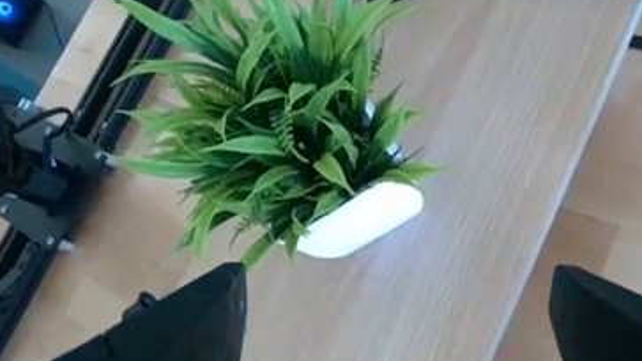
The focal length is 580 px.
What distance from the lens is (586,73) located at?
295mm

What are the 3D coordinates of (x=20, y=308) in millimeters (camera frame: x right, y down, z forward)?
(-334, 143, 654)

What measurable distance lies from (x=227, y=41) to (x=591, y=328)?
17.0cm

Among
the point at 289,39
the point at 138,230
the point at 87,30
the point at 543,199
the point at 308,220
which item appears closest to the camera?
the point at 289,39

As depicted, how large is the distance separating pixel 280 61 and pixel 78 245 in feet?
1.695

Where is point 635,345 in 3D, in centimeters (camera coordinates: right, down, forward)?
(4.4, 2.3, 7.7)

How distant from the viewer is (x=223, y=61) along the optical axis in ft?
0.731

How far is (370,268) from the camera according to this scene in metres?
0.315

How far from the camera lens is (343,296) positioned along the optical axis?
318mm

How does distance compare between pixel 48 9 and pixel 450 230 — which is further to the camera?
pixel 48 9

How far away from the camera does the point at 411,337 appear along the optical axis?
0.955 feet

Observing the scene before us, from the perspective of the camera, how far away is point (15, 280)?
646mm

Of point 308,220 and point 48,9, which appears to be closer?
point 308,220

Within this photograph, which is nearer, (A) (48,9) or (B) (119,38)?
(B) (119,38)

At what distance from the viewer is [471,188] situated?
30.4cm

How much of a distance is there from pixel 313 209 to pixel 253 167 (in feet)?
0.110

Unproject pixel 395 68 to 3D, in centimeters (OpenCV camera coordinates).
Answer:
(4.6, -6.9, 35.4)

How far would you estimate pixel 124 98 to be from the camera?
0.682m

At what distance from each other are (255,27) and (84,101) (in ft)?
1.849

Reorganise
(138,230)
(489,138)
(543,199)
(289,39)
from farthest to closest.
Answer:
(138,230) > (489,138) > (543,199) > (289,39)

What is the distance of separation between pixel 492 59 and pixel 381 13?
0.132 metres

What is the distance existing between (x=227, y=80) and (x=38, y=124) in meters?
0.540

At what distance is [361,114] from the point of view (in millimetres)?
224
